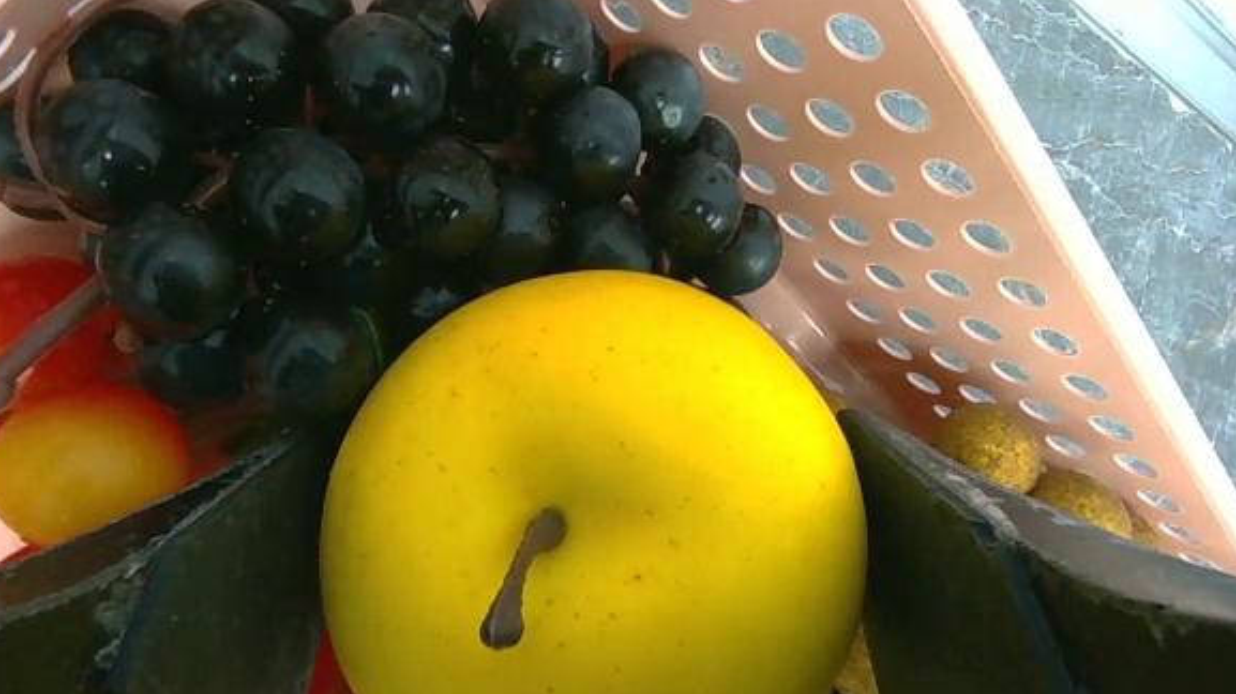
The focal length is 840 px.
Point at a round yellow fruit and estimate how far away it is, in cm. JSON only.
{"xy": [590, 547], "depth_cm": 9.3}
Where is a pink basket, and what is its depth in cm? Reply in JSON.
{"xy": [932, 172], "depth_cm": 13.6}
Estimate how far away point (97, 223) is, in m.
0.115
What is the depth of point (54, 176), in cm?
10.8
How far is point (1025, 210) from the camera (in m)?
0.129
